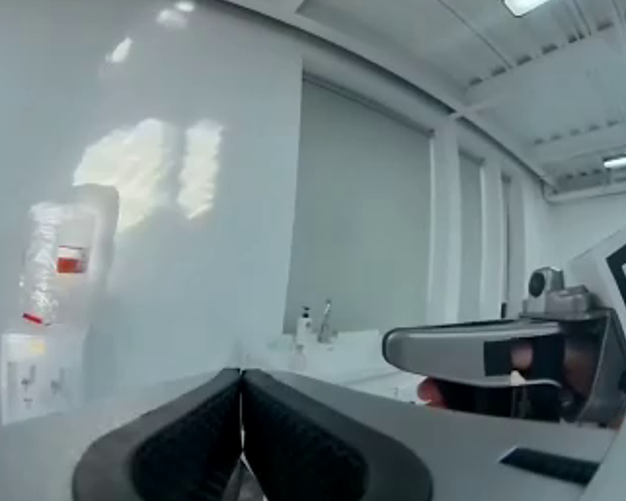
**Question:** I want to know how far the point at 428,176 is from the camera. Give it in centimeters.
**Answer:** That's 266.0 centimeters.

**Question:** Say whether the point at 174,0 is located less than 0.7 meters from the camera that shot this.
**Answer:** No

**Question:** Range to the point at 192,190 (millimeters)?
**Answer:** Roughly 1322 millimeters from the viewpoint.

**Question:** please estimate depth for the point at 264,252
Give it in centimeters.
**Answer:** It's 153.4 centimeters away.

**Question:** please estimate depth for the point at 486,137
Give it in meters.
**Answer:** Roughly 3.168 meters from the viewpoint.

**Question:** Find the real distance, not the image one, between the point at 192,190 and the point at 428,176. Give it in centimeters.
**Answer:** Estimated: 215.5 centimeters.

